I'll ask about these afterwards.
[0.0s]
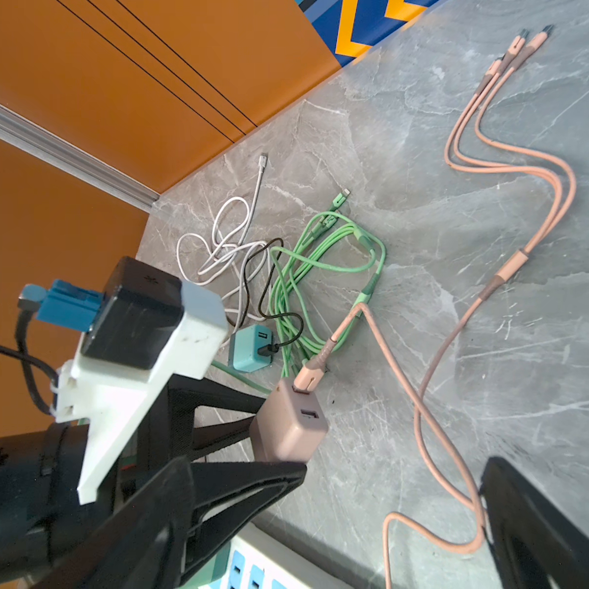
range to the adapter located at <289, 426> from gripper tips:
0.10 m.
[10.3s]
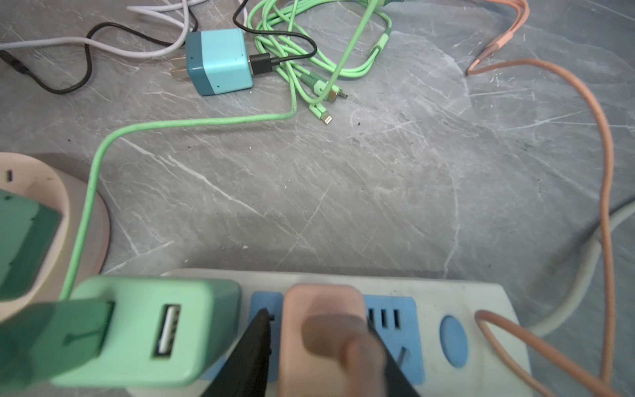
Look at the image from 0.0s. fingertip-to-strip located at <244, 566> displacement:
Left: 0.07 m; down: 0.21 m; forward: 0.08 m.
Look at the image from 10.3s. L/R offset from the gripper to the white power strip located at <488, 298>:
Right: 0.09 m.
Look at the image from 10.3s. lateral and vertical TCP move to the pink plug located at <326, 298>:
Right: 0.01 m; up: 0.02 m.
